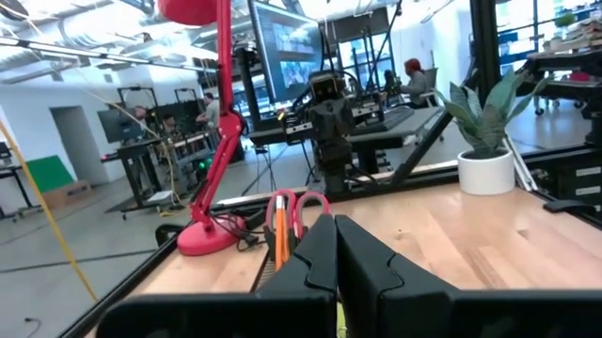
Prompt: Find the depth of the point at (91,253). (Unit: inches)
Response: Depth: 120.7 in.

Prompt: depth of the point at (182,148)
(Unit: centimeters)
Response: It's 466.4 cm away.

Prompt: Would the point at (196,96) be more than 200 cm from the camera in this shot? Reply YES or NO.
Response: YES

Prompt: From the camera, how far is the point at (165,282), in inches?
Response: Approximately 20.6 in.

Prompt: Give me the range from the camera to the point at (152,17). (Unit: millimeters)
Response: Roughly 4273 mm from the viewpoint.

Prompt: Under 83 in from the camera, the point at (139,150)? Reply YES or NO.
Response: NO

